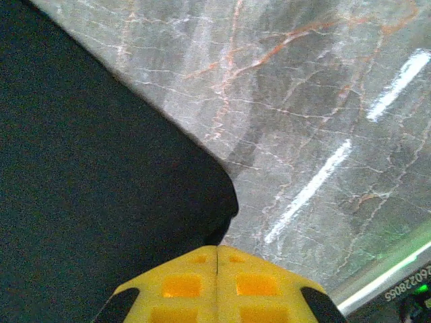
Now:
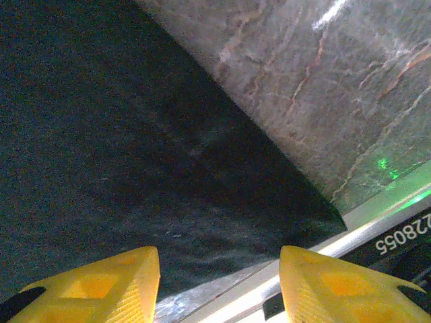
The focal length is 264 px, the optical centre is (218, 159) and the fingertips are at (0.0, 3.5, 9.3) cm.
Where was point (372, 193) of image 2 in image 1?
[369, 260]
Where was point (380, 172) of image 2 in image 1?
[368, 248]
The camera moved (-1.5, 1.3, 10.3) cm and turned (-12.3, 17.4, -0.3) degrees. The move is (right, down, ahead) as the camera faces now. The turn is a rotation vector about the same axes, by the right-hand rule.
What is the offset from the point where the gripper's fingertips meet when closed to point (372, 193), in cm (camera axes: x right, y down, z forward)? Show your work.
Match in image 1: (369, 260)
Lens distortion: small
Without the rotation = (369, 260) rotated by (12.3, -17.4, 0.3) degrees = (271, 192)
Parallax in x = 271 - 372 = -101 px
Pixels from centre = 271 - 218 = 53 px
Depth = (focal length * move right - pixels from centre * move ahead) / parallax = (264 * (-1.5) - 53 * 10.3) / (-101) = (-396 - 545.9) / (-101) = -941.9 / (-101) = 9.3 cm
Right of the camera = (x - centre x) * depth / focal length = (372 - 218) * 9.3 / 264 = 5.4 cm
Down from the camera = (y - centre y) * depth / focal length = (193 - 159) * 9.3 / 264 = 1.2 cm
Offset = (right, down, depth) - fingertips = (5.4, 1.2, 9.3) - (0.0, 3.5, 9.3) = (5.4, -2.3, 0.0) cm
Would closing now pinch that exact spot? no
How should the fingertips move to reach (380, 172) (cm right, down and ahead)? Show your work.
Match in image 1: (368, 248)
Lens distortion: small
Without the rotation = (368, 248) rotated by (12.3, -17.4, 0.3) degrees = (271, 182)
Parallax in x = 271 - 380 = -109 px
Pixels from centre = 271 - 218 = 53 px
Depth = (focal length * move right - pixels from centre * move ahead) / parallax = (264 * (-1.5) - 53 * 10.3) / (-109) = (-396 - 545.9) / (-109) = -941.9 / (-109) = 8.6 cm
Right of the camera = (x - centre x) * depth / focal length = (380 - 218) * 8.6 / 264 = 5.3 cm
Down from the camera = (y - centre y) * depth / focal length = (172 - 159) * 8.6 / 264 = 0.4 cm
Offset = (right, down, depth) - fingertips = (5.3, 0.4, 8.6) - (0.0, 3.5, 9.3) = (5.3, -3.1, -0.7) cm
Would closing now pinch that exact spot? no
